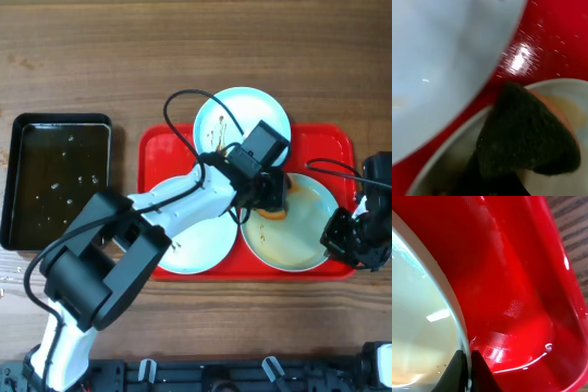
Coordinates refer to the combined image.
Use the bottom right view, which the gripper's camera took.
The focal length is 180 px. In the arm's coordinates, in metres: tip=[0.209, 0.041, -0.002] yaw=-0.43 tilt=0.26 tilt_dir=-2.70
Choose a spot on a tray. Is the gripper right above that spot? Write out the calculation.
Tray: at (523, 294)
Where the gripper would land: (469, 346)
Offset right in the image ≈ 0.023 m
Offset up in the image ≈ 0.039 m
Image right, in the arm's axes = (cos(yaw), sin(yaw)) = (cos(-0.43), sin(-0.43)) = (0.909, -0.417)
Image up, in the arm's axes = (-sin(yaw), cos(yaw)) = (0.417, 0.909)
Move = offset right · image right + offset up · image up = 0.023 · (0.909, -0.417) + 0.039 · (0.417, 0.909) = (0.037, 0.026) m
New position = tip + move = (0.209, 0.041) + (0.037, 0.026) = (0.246, 0.067) m
Distance to move = √(0.037² + 0.026²) = 0.045 m
Lined up (within 0.02 m)? 0.045 ≥ 0.02, so no
